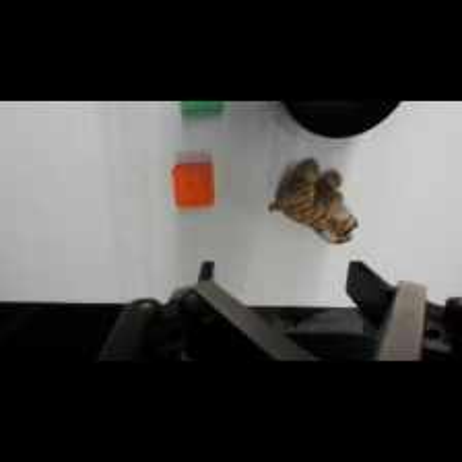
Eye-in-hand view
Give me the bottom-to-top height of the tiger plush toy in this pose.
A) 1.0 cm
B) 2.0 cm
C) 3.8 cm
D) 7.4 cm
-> D
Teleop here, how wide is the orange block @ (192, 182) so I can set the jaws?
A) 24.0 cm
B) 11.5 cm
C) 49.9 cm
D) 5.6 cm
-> D
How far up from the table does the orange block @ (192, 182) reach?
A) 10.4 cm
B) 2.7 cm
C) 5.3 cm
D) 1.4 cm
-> C
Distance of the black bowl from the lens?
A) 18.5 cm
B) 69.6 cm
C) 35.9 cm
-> C
